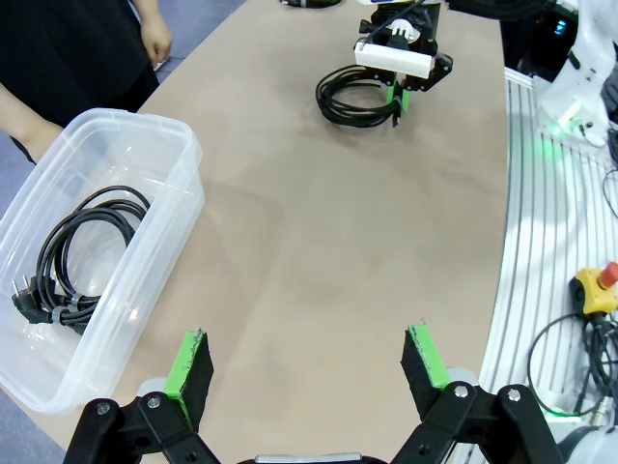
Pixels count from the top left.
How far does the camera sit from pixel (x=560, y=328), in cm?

Roughly 48.9 centimetres.

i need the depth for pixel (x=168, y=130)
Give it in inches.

It's 13.8 inches away.

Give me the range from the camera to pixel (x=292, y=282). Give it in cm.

Depth: 39.0 centimetres.

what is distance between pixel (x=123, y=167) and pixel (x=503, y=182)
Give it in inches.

Approximately 21.6 inches.

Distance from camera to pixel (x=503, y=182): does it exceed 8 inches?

yes

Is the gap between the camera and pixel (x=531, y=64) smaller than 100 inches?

yes

